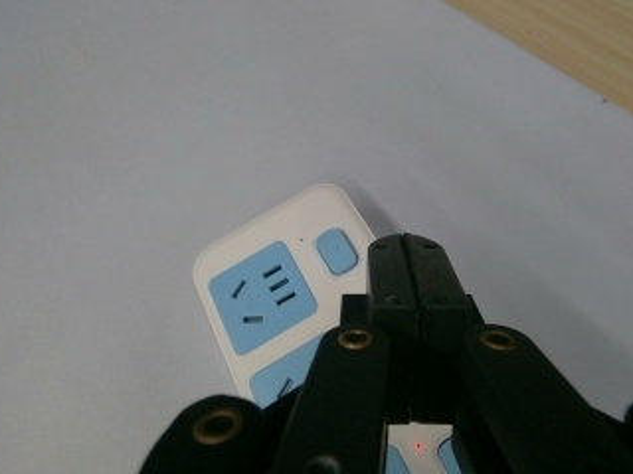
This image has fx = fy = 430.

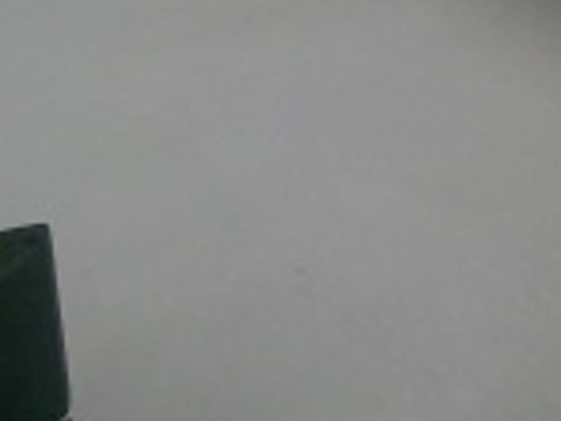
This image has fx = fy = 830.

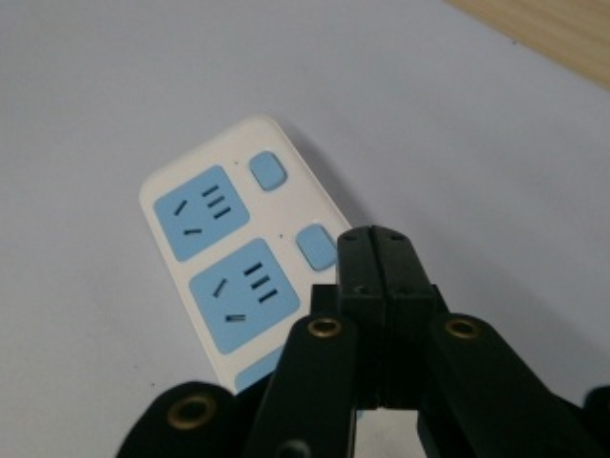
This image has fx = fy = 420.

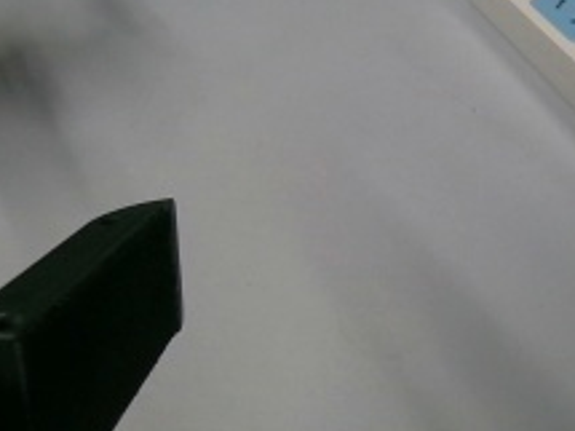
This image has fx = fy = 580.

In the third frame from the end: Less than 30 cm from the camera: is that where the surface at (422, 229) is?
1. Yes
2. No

1.

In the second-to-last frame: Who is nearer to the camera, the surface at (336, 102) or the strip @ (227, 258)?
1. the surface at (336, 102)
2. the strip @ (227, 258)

2.

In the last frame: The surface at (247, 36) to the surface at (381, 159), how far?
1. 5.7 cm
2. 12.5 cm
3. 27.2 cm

2.

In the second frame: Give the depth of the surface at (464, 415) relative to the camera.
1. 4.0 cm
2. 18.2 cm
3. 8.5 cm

2.

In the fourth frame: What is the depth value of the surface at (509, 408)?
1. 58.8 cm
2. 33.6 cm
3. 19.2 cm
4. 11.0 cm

3.

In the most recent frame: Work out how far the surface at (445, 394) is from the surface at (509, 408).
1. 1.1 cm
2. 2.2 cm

2.

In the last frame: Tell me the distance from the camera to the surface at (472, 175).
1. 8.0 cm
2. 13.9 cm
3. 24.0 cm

3.

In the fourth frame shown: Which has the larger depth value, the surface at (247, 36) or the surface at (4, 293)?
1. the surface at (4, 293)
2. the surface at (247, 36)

2.

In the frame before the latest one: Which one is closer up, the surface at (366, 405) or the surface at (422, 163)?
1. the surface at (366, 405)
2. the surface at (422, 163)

1.

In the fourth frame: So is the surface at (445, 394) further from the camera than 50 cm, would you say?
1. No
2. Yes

1.

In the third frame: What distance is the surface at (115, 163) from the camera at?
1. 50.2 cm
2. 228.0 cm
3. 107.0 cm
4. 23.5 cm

4.

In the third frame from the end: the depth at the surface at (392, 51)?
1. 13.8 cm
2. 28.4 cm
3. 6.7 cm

2.

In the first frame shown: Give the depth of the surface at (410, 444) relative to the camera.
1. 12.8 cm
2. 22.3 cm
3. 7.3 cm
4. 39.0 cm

1.

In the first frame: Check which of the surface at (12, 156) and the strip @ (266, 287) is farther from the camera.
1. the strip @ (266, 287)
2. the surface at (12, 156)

2.

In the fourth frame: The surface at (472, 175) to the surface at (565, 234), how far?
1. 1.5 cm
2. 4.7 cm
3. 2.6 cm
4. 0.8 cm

2.

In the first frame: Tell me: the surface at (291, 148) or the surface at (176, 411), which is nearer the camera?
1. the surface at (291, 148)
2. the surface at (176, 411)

2.

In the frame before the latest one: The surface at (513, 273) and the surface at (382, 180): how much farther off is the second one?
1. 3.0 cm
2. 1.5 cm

1.

